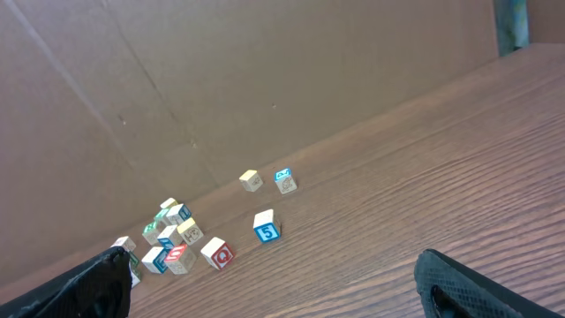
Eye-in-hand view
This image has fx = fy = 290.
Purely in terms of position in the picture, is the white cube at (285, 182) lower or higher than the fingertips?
Higher.
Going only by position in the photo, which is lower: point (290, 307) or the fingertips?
Point (290, 307).
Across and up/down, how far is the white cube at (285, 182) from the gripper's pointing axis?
Right 0.3 inches / down 6.8 inches.
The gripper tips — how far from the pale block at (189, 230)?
Roughly 17.0 inches.
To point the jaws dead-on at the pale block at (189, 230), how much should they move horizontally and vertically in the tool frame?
Left 6.2 inches / down 9.6 inches.
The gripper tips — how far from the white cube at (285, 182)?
Roughly 15.6 inches.
